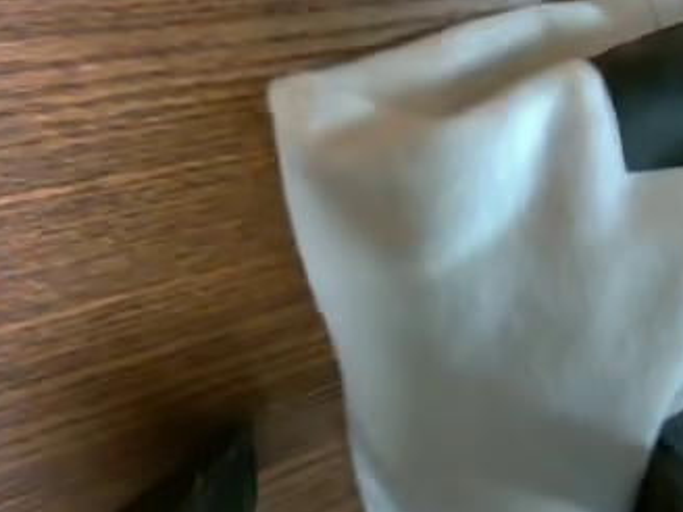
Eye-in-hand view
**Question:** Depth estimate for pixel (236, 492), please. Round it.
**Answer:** 9 centimetres

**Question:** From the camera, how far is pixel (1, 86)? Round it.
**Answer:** 8 centimetres

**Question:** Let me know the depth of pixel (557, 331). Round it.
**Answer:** 8 centimetres

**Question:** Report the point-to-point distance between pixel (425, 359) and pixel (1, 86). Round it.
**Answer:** 6 centimetres

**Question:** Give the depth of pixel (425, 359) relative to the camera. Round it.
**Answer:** 8 centimetres

